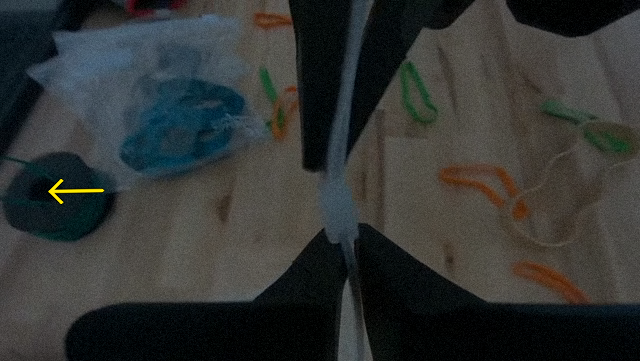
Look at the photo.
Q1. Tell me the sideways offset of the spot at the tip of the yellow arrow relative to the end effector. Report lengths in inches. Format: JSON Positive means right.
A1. {"right_in": -9.1}

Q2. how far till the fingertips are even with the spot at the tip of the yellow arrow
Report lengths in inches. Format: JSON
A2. {"value_in": 5.6}

